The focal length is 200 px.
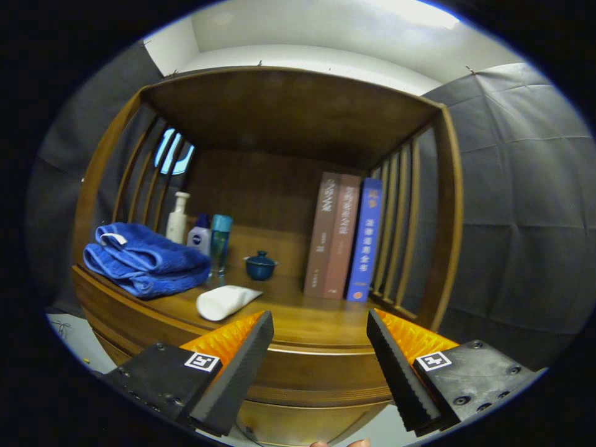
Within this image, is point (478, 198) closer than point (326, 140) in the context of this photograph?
No

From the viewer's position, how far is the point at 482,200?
1.745 ft

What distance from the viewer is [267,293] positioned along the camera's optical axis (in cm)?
33.8

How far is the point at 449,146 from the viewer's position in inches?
7.82

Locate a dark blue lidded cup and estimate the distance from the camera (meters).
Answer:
[260,264], 0.405 meters

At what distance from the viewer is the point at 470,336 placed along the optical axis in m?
0.399

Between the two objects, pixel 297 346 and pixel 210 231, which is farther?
pixel 210 231

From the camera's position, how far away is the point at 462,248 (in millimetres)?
588

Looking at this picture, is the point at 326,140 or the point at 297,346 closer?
the point at 297,346

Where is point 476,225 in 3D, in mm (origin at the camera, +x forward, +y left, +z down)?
(544, -662, -3)

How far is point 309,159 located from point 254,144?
16.0cm

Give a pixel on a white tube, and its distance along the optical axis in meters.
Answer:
(225, 302), 0.201 meters

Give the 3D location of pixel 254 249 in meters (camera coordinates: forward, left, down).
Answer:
(0.524, 0.116, 0.078)

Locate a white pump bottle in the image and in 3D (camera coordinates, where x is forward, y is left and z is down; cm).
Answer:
[177,218], at (40.2, 27.2, -1.5)

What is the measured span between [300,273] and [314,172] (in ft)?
1.040

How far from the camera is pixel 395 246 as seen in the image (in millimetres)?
322

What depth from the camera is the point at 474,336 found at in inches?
15.12

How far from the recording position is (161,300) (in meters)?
0.202

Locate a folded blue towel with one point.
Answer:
(146, 259)

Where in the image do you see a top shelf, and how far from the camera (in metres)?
(292, 105), 0.303 metres

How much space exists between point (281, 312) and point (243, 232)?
0.319 meters

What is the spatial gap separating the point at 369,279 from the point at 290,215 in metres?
0.281
